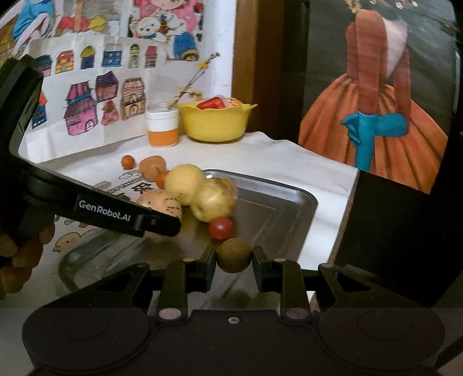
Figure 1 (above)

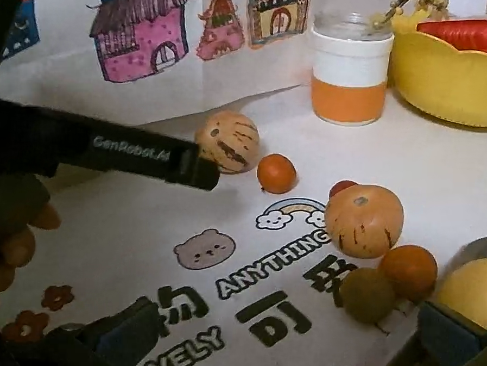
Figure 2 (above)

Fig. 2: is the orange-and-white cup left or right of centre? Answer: right
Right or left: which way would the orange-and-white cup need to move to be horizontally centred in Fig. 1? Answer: right
